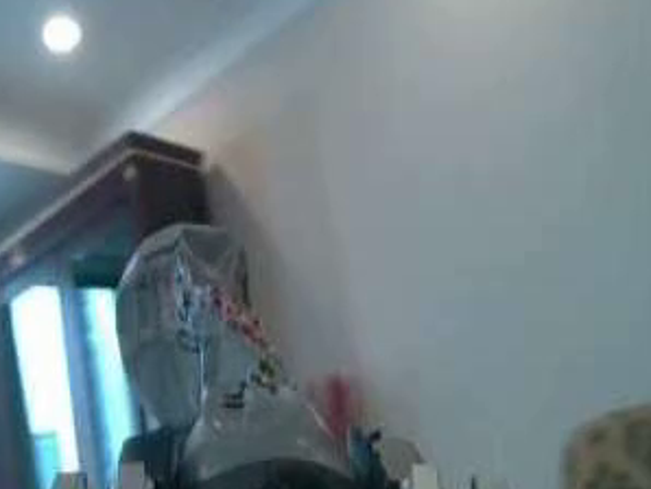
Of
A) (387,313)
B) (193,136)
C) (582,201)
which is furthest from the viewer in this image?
(193,136)

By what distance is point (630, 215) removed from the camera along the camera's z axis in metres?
2.09

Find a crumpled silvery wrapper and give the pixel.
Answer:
(193, 326)

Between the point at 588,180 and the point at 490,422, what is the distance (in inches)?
23.88

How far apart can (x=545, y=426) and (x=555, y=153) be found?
0.60m

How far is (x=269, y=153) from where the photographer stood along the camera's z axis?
2739 millimetres

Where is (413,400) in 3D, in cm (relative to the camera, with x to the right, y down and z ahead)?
(27.6, 37.9, 237.9)

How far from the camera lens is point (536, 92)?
7.320ft

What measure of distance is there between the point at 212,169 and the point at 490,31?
116.1 centimetres

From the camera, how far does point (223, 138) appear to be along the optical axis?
9.392ft

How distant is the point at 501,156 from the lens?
2.28m

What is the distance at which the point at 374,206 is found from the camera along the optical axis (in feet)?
8.17

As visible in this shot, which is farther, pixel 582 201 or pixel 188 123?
pixel 188 123

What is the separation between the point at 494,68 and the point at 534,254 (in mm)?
452

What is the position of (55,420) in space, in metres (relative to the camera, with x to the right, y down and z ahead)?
(-1.052, 0.514, 2.639)

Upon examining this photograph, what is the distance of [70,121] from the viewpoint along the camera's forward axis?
3210mm

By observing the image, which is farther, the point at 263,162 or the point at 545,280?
the point at 263,162

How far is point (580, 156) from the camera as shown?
2.16 m
